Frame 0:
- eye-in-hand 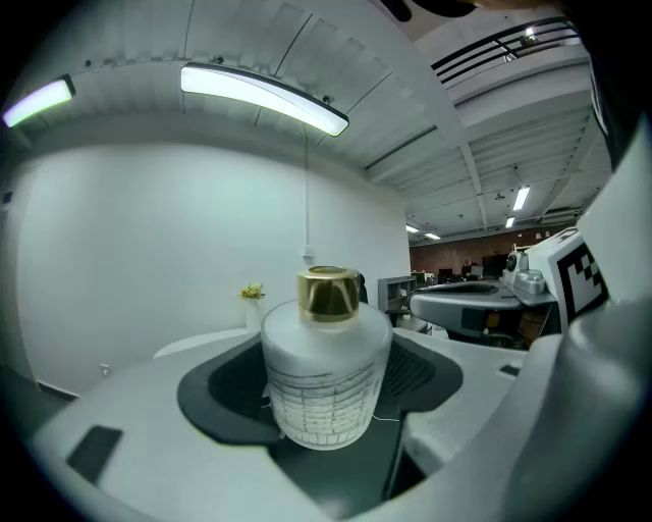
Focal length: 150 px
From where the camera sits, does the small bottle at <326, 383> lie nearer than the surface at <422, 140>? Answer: Yes.
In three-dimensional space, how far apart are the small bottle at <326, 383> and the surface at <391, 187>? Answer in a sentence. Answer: My estimate is 114 inches.
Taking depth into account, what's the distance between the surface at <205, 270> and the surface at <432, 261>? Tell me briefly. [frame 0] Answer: roughly 283 inches
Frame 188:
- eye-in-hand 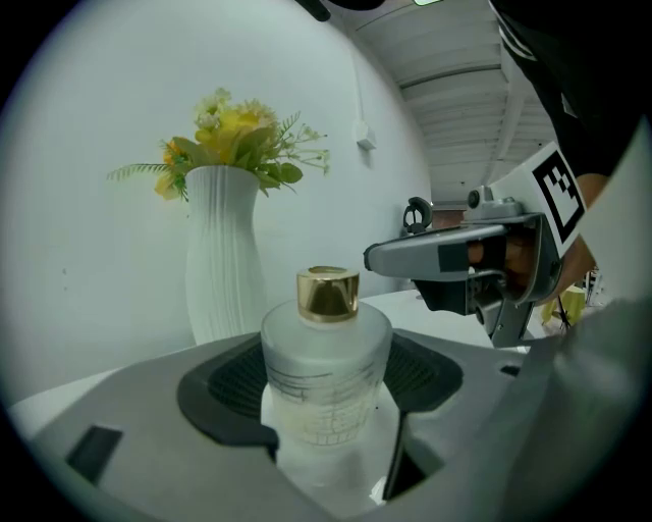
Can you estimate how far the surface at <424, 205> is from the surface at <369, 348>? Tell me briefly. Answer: Just about 31 inches.
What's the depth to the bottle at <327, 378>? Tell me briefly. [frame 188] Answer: Close to 2 inches.
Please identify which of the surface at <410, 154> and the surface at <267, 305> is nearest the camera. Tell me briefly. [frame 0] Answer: The surface at <267, 305>, by the look of it.
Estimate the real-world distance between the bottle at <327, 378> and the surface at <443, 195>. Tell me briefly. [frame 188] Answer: Looks like 245 inches.
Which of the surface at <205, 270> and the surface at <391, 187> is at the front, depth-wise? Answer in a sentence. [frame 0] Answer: The closer one is the surface at <205, 270>.
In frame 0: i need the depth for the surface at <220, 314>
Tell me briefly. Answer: Around 35 inches.
